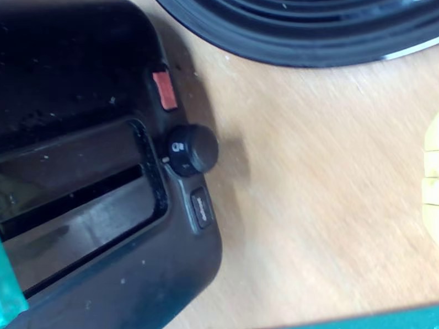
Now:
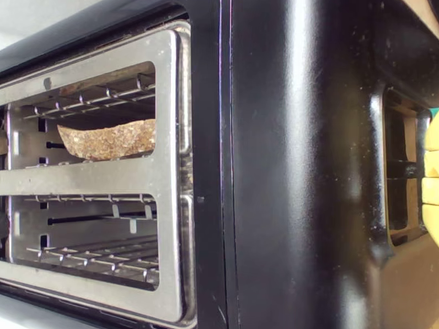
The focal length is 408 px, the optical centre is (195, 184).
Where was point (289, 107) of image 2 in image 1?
out of view
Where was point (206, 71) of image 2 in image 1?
out of view
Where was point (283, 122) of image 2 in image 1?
out of view
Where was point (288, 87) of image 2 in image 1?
out of view
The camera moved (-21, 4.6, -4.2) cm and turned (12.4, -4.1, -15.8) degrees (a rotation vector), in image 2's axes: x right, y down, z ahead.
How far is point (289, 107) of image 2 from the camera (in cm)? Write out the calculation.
Same point in image 1: out of view, so can't triangulate
Estimated depth ≈ 18.5 cm
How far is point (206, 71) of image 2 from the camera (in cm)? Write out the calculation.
Same point in image 1: out of view, so can't triangulate
Estimated depth ≈ 21.4 cm
